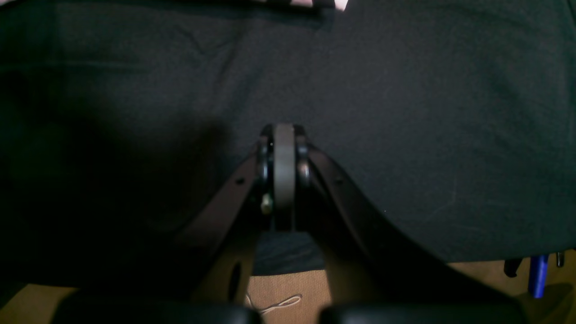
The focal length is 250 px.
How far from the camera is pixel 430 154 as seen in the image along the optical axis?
21.0 centimetres

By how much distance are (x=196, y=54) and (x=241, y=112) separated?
0.049m

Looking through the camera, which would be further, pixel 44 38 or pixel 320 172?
pixel 44 38

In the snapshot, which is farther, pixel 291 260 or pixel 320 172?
pixel 291 260

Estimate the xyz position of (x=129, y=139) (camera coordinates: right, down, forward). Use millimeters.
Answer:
(-116, -17, 180)

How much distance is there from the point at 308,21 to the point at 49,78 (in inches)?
7.11

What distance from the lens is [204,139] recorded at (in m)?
0.186

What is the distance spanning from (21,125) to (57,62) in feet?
0.173

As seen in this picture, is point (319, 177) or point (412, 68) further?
point (412, 68)

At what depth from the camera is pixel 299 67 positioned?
180 mm

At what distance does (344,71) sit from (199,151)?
0.125 metres

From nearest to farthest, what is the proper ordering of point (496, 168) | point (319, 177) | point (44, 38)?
point (319, 177)
point (44, 38)
point (496, 168)

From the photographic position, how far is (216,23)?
166 millimetres

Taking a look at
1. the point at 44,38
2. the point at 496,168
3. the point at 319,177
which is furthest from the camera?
the point at 496,168

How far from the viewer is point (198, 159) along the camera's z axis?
0.623ft

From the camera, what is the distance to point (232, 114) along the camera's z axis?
184 mm

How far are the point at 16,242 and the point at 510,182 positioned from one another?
0.426 metres

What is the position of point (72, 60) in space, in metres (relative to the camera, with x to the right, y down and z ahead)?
(-0.144, -0.068, 0.163)

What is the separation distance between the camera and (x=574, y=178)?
0.234 m

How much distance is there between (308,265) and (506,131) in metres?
0.211

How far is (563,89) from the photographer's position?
0.208 metres

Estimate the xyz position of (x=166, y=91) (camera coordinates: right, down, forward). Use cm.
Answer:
(-8.6, -5.0, 17.4)

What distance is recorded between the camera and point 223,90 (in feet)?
0.586
